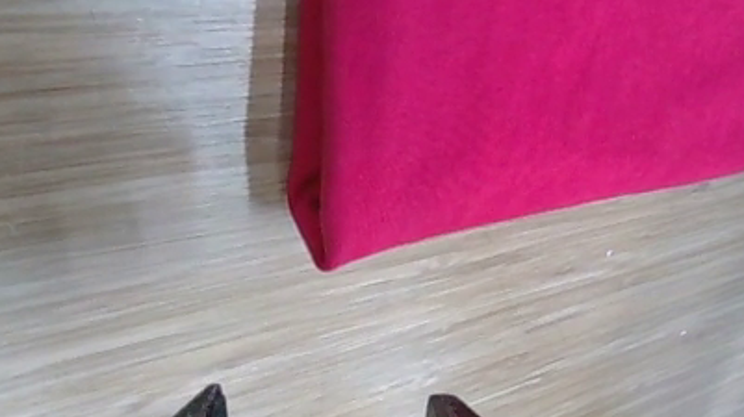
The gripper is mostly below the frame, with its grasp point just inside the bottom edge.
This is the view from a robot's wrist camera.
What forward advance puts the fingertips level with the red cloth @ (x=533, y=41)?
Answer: 88 mm
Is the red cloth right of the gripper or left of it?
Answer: Right
